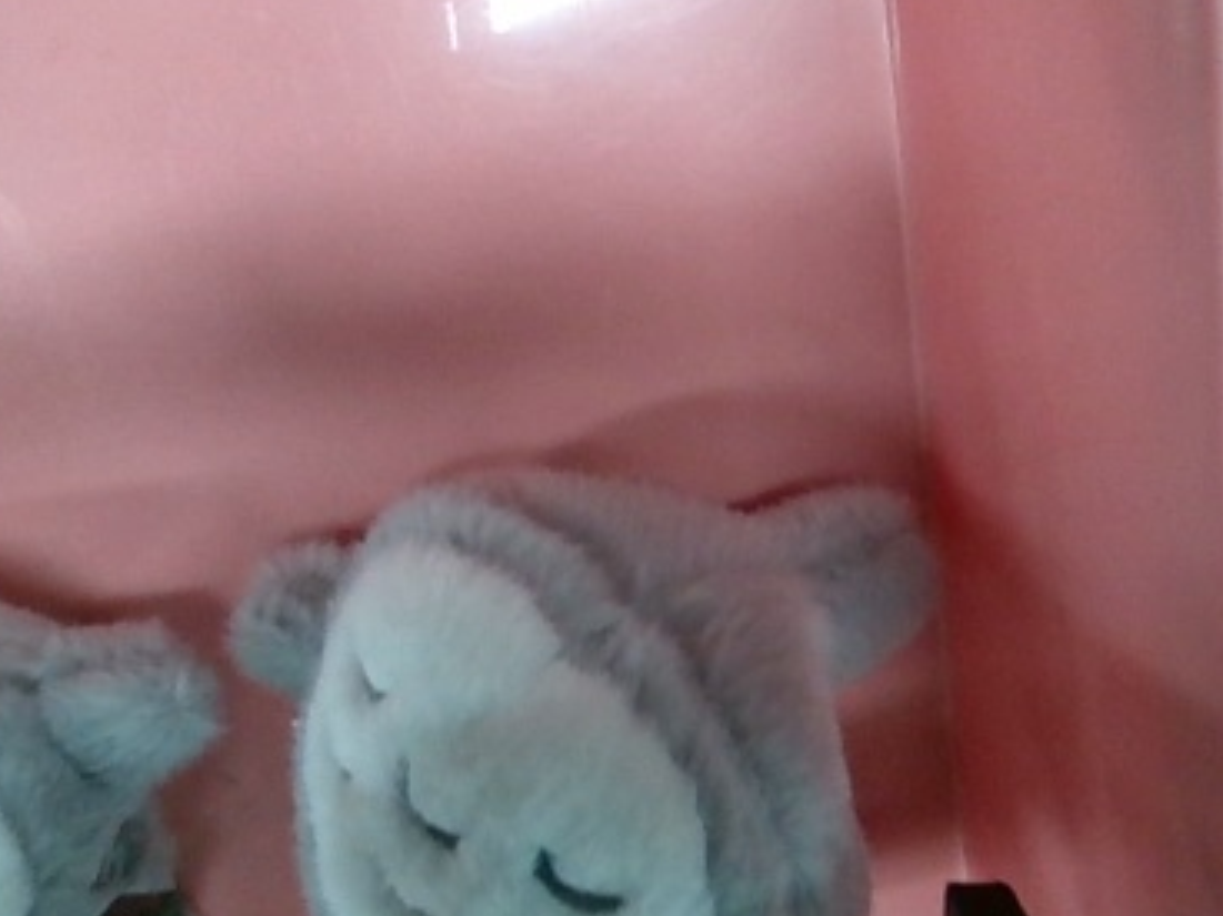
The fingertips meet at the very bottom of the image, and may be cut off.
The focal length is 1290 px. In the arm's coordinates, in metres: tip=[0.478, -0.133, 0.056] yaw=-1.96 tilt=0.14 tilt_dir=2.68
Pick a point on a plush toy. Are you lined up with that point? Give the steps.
Plush toy: pixel (588, 884)
Spot straight below the gripper: (566, 910)
Offset right in the image ≈ 0.003 m
Offset up in the image ≈ 0.011 m
Image right, in the arm's axes = (cos(yaw), sin(yaw)) = (cos(-1.96), sin(-1.96)) = (-0.379, -0.925)
Image up, in the arm's axes = (-sin(yaw), cos(yaw)) = (0.925, -0.379)
Move = offset right × image right + offset up × image up = 0.003 × (-0.379, -0.925) + 0.011 × (0.925, -0.379) = (0.009, -0.007) m
Target = tip + move = (0.478, -0.133) + (0.009, -0.007) = (0.487, -0.140) m
Distance to move = √(0.009² + (-0.007)²) = 0.011 m
Lined up (within 0.02 m)? 0.011 < 0.02, so yes
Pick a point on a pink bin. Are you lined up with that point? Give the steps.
Pink bin: pixel (194, 94)
Spot straight below the gripper: (566, 910)
Offset right in the image ≈ -0.056 m
Offset up in the image ≈ 0.101 m
Image right, in the arm's axes = (cos(yaw), sin(yaw)) = (cos(-1.96), sin(-1.96)) = (-0.379, -0.925)
Image up, in the arm's axes = (-sin(yaw), cos(yaw)) = (0.925, -0.379)
Move = offset right × image right + offset up × image up = -0.056 × (-0.379, -0.925) + 0.101 × (0.925, -0.379) = (0.115, 0.014) m
Target = tip + move = (0.478, -0.133) + (0.115, 0.014) = (0.593, -0.119) m
Distance to move = √(0.115² + 0.014²) = 0.116 m
Lined up (within 0.02 m)? 0.116 ≥ 0.02, so no
